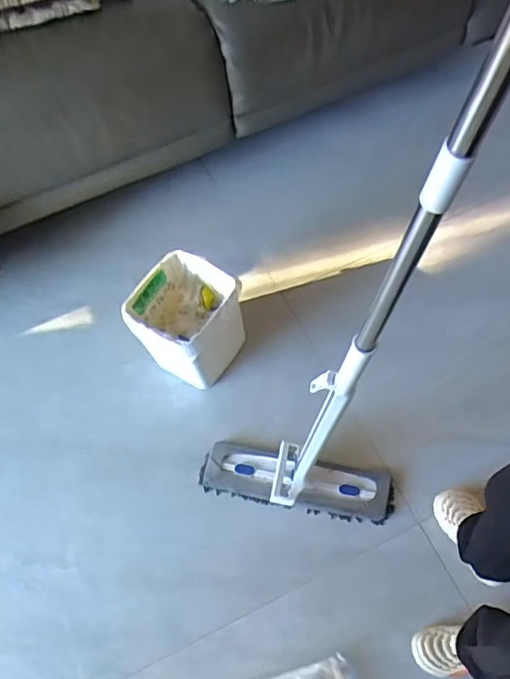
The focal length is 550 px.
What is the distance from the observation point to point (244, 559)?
120.2 cm

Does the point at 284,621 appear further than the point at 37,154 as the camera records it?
No

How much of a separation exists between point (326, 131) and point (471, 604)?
4.541 ft

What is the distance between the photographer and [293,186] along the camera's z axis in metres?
1.822

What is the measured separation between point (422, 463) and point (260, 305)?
626 mm

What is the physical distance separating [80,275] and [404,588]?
1223 mm

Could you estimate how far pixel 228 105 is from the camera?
5.204 feet

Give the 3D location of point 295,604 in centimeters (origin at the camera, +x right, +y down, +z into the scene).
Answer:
(9.3, 60.3, 112.3)

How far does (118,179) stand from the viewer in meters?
1.621

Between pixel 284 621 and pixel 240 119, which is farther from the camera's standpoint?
pixel 240 119

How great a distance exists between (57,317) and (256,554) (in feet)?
2.916

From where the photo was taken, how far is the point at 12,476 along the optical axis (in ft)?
4.462

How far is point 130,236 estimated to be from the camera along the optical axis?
1699 mm

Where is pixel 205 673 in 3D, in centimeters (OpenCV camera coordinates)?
(-10.6, 72.1, 106.1)

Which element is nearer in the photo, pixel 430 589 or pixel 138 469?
pixel 430 589

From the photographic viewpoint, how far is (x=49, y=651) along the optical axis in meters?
1.140

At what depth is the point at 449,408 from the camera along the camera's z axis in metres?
1.343

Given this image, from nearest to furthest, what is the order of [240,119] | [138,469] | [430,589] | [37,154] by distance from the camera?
[430,589], [138,469], [37,154], [240,119]

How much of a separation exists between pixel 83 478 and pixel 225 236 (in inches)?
34.97

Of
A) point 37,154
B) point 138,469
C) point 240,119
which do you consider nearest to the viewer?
point 138,469

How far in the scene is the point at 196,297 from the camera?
55.33 inches

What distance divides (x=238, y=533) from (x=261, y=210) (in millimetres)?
1032

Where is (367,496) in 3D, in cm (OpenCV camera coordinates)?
(27.3, 38.4, 122.5)
